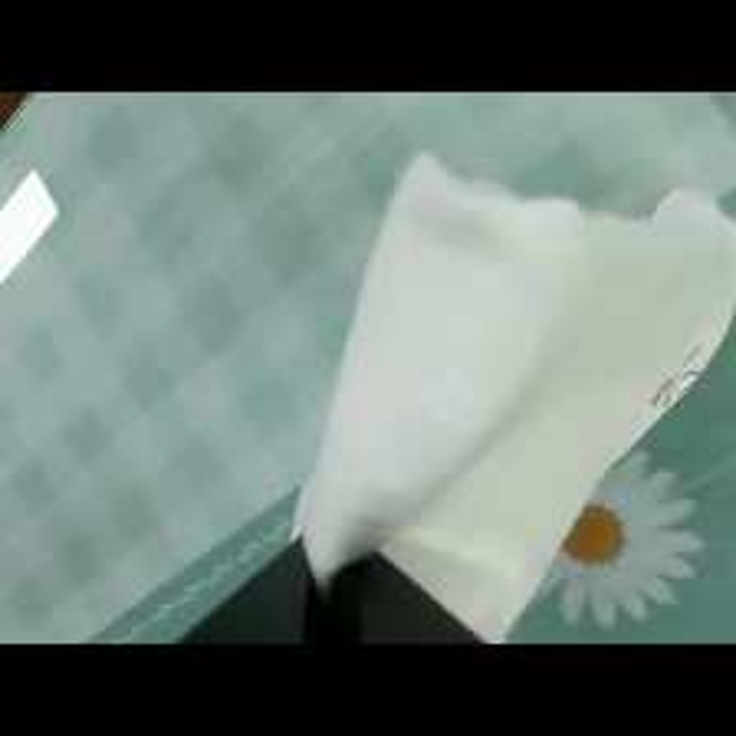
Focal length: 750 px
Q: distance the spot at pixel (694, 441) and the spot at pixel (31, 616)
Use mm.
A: 572
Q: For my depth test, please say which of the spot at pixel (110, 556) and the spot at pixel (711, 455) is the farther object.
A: spot at pixel (110, 556)
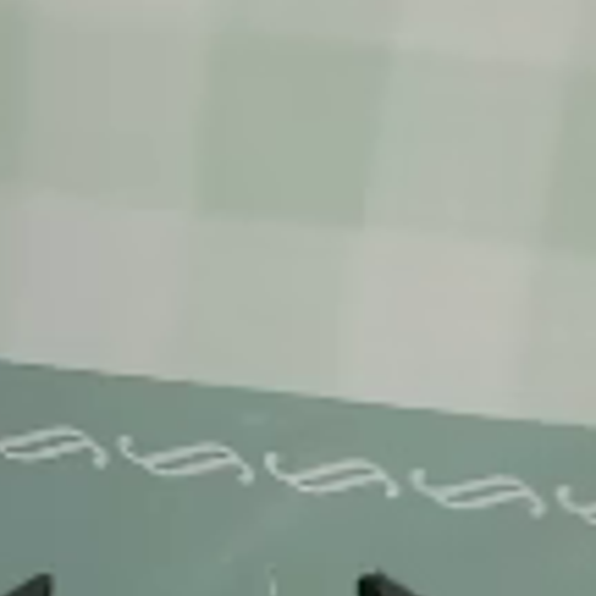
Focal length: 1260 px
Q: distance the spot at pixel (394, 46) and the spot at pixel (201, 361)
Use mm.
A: 84
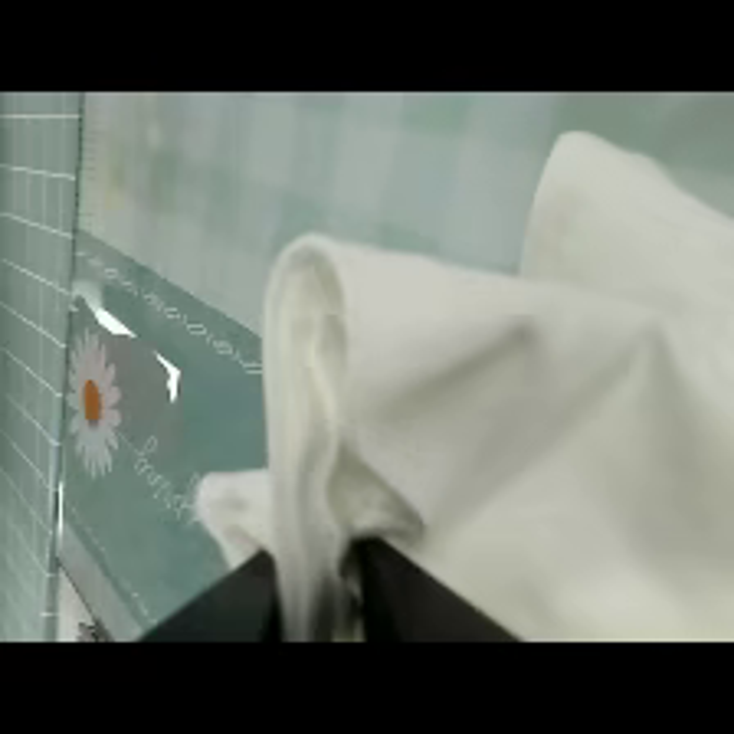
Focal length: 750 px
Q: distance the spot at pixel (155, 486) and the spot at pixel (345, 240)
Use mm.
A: 275
